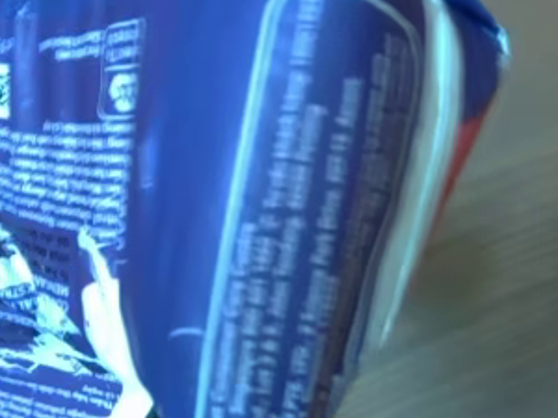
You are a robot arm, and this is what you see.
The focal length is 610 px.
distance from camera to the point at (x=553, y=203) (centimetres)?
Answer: 34 cm
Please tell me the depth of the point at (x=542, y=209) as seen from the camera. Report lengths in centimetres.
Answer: 34 cm
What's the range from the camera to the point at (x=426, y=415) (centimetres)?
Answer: 36 cm
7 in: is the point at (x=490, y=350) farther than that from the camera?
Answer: Yes
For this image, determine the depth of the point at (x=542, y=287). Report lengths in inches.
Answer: 14 in
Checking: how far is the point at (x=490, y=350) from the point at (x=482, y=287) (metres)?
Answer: 0.04 m
